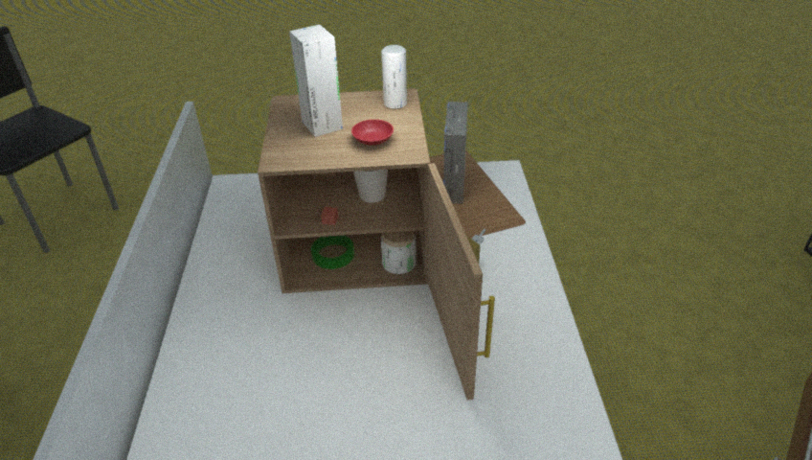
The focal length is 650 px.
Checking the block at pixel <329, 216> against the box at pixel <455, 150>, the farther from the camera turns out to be the box.
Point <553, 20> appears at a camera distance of 5.0 metres.
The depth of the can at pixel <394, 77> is 1.4 metres.
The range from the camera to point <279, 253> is 1.4 metres.
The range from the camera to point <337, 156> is 1.3 metres.
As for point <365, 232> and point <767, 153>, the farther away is point <767, 153>.
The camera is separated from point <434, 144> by 3.6 metres.
